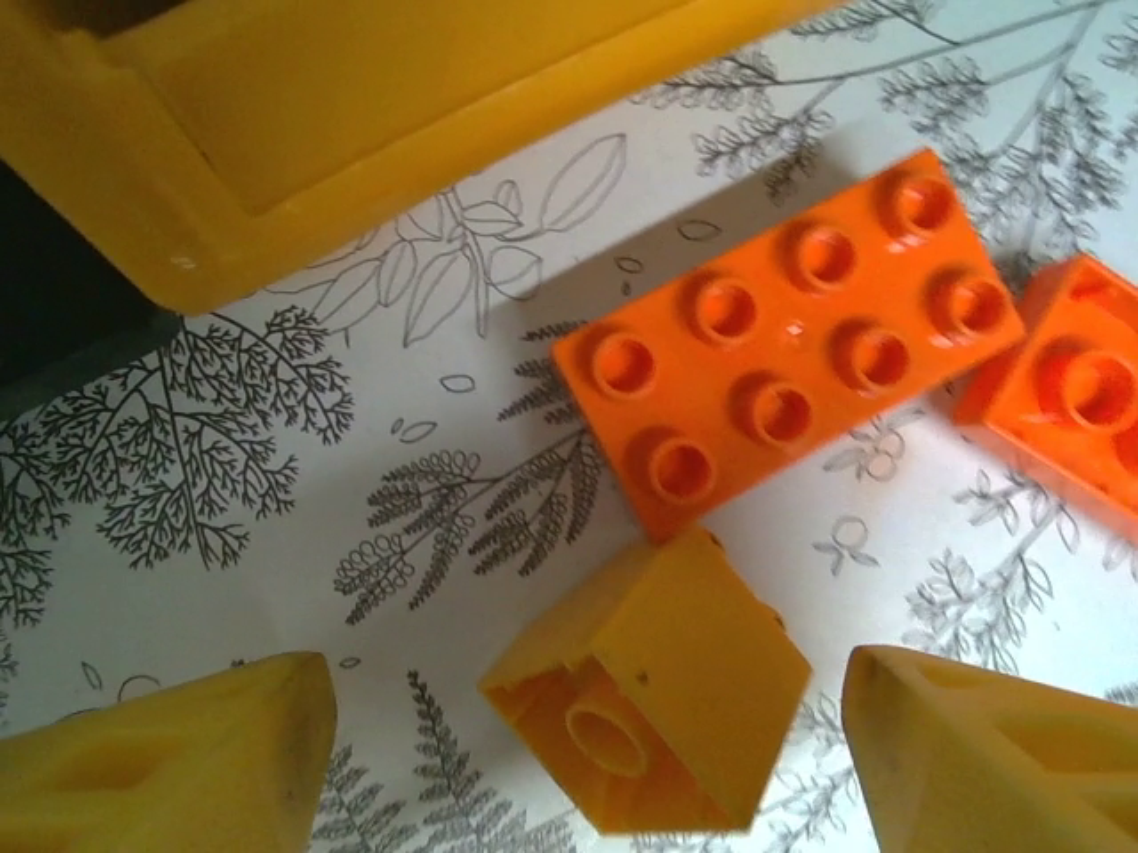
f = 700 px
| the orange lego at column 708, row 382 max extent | 62mm. |
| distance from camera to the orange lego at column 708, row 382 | 97mm. |
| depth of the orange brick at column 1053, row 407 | 108mm. |
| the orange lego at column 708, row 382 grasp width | 30mm. |
